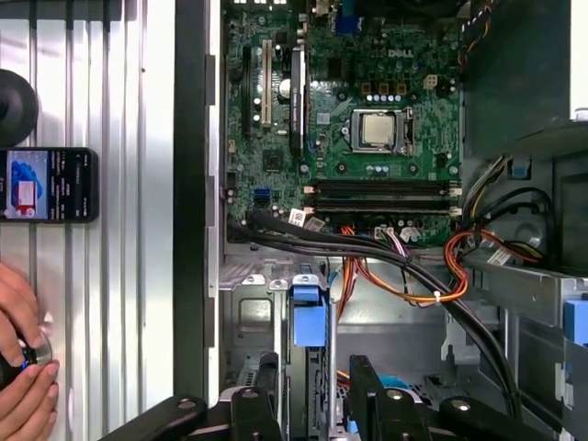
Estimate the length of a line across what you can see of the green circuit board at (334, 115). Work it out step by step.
Real span ≈ 24.4 cm
Edge pixels: (226, 115), (458, 115)
Span in the image = 458 − 226 = 232 px
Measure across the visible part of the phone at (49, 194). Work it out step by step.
Real span ≈ 7.9 cm
Edge pixels: (49, 148), (49, 222)
Span in the image = 222 − 148 = 74 px
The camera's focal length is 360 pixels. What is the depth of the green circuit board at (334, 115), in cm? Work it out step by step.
Distance = focal length × real span ÷ span in the image = 360 × 24.4 ÷ 232 = 37.9 cm
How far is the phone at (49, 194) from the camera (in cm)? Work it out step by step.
Distance = focal length × real span ÷ span in the image = 360 × 7.9 ÷ 74 = 38.4 cm
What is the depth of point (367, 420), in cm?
11.1
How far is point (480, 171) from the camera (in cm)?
38.9
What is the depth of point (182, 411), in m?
0.10
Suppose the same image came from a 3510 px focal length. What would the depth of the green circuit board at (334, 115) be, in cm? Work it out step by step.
Distance = focal length × real span ÷ span in the image = 3510 × 24.4 ÷ 232 = 369.2 cm
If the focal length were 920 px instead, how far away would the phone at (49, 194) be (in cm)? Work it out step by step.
Distance = focal length × real span ÷ span in the image = 920 × 7.9 ÷ 74 = 98.2 cm
